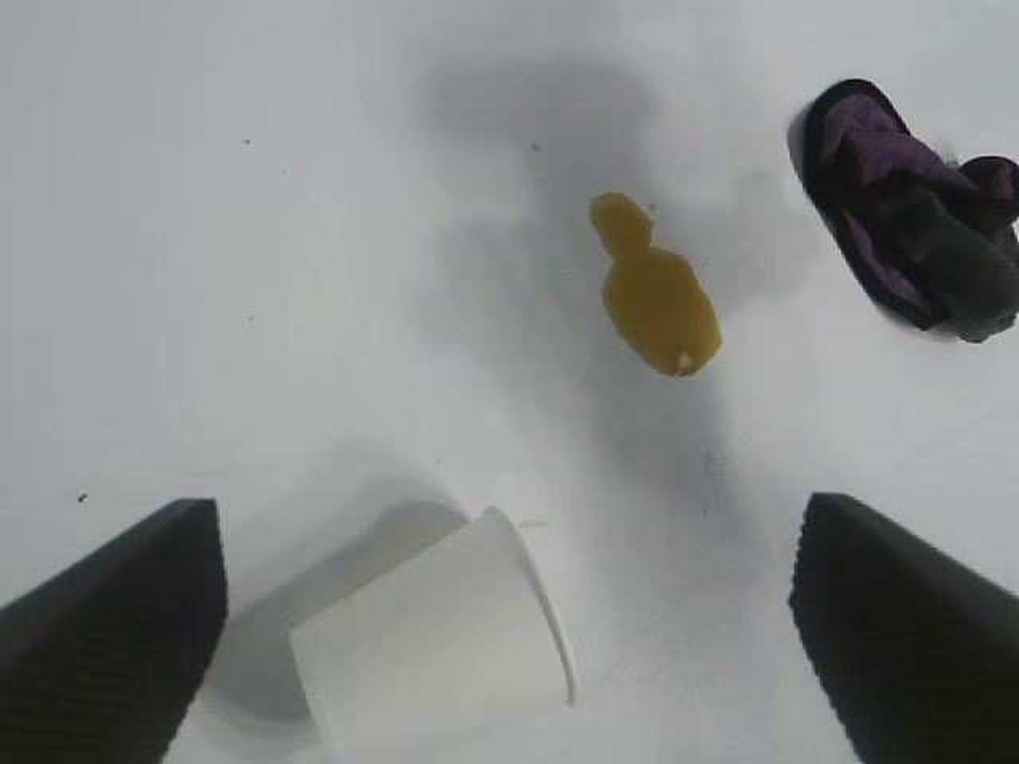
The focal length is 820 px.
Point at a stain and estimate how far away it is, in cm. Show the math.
Pixel: (653, 303)
Edge pixels: (594, 198), (698, 371)
Apparent size = √((698 - 594)² + (371 - 198)²) = 202 px
Real size ≈ 9.1 cm
Depth = focal length × real size / apparent size = 820 × 9.1 / 202 = 36.9 cm
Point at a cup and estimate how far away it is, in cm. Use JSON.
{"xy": [432, 645], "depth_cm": 24.4}
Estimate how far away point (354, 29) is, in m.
0.316
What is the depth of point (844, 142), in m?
0.392
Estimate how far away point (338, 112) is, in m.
0.312
